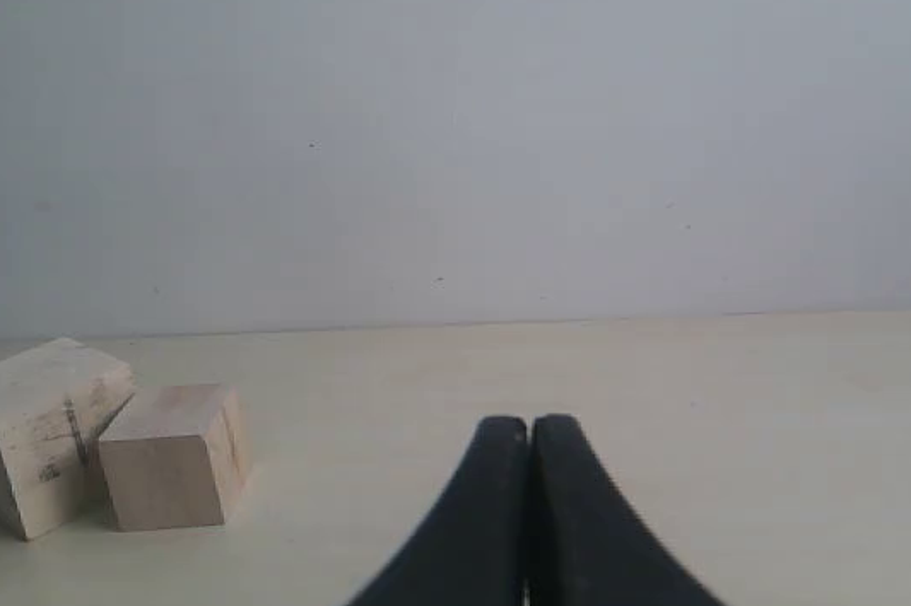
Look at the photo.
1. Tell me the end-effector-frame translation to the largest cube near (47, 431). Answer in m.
Left by 0.259 meters, then down by 0.189 meters, then forward by 0.306 meters
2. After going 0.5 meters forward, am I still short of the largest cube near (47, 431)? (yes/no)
No
